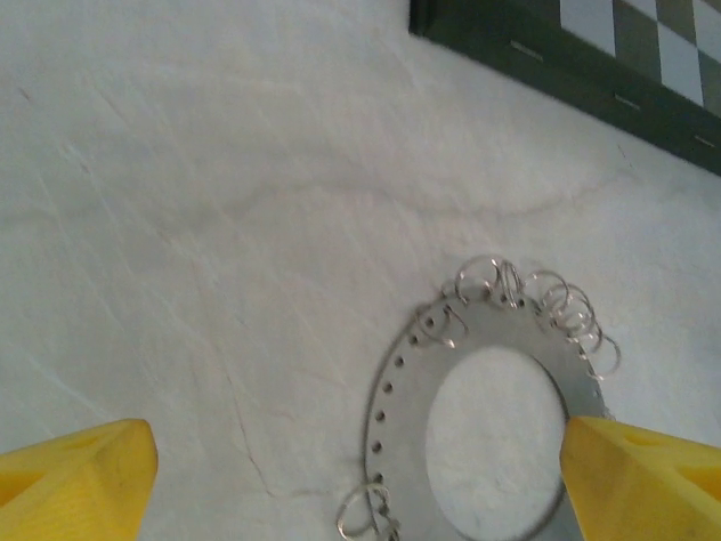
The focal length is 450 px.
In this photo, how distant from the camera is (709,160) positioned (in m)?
0.32

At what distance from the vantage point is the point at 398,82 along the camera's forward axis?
21.3cm

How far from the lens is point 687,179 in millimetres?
320

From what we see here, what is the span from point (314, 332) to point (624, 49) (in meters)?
0.22

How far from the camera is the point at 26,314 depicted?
130 millimetres

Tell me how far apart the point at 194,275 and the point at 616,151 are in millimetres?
268

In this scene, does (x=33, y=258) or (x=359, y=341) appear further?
(x=359, y=341)

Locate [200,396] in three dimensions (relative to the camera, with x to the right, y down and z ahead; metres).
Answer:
(-0.054, 0.042, 0.148)

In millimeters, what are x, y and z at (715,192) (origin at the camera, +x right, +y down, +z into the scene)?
(265, -58, 335)

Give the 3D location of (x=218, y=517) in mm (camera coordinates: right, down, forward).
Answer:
(-47, 81, 144)

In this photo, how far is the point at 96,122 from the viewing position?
14.9cm

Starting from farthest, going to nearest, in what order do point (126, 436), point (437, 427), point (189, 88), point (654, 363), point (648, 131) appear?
1. point (648, 131)
2. point (654, 363)
3. point (437, 427)
4. point (189, 88)
5. point (126, 436)

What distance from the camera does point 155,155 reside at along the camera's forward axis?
156 mm

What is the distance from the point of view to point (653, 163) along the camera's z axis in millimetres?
303

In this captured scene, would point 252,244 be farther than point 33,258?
Yes

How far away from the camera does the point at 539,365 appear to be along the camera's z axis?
0.728 ft

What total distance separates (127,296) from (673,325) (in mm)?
306

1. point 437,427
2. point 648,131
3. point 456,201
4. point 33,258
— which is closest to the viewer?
point 33,258

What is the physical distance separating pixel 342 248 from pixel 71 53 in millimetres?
116

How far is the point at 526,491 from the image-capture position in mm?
204

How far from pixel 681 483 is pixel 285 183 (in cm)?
15.0

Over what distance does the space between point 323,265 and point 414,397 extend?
67mm

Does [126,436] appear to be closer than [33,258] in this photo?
Yes
